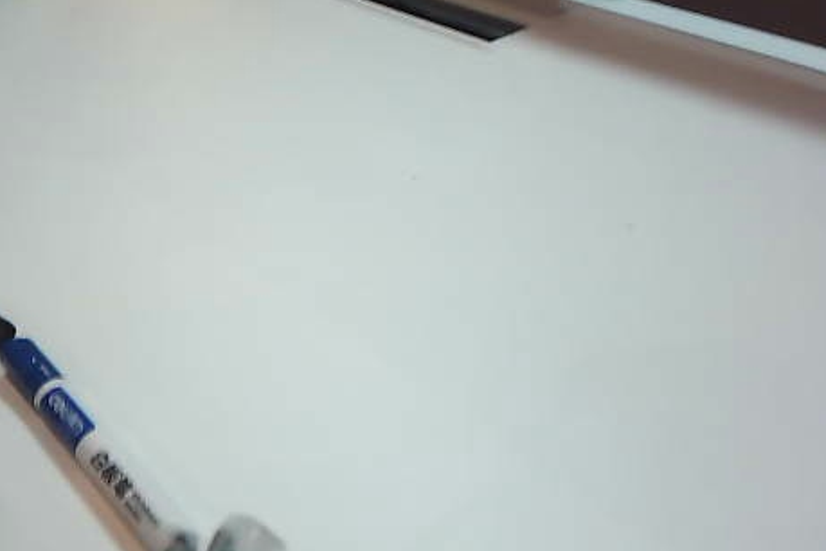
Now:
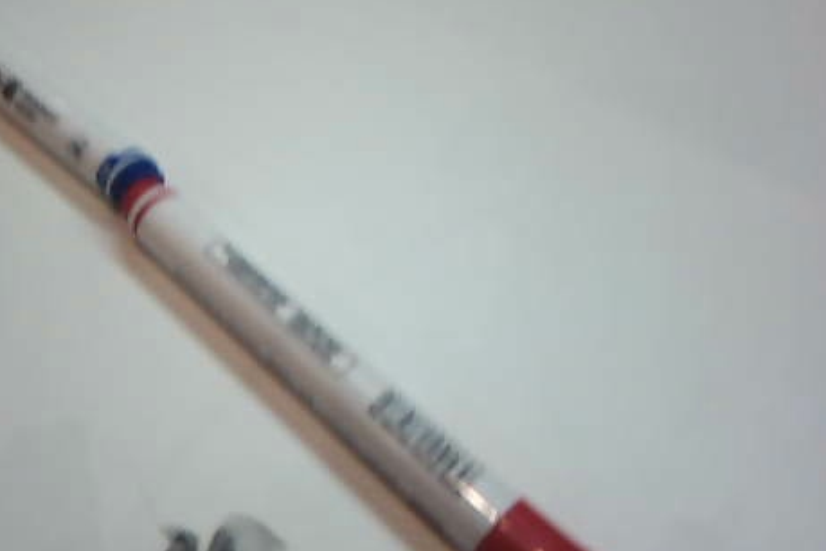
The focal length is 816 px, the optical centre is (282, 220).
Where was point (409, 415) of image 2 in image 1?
out of view
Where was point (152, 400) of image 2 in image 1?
out of view
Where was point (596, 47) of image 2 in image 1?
[625, 475]
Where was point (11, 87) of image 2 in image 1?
[123, 485]
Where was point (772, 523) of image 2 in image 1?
out of view
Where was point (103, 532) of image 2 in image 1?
out of view
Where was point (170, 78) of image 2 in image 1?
[252, 474]
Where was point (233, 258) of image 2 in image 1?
out of view
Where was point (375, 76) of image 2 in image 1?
[429, 488]
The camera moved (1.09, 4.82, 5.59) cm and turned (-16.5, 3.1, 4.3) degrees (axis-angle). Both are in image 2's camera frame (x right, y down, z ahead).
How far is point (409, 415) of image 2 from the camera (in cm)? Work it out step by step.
Same point in image 1: out of view, so can't triangulate
Estimated depth ~ 16.0 cm
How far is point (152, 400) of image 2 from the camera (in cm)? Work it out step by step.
Same point in image 1: out of view, so can't triangulate
Estimated depth ~ 17.7 cm
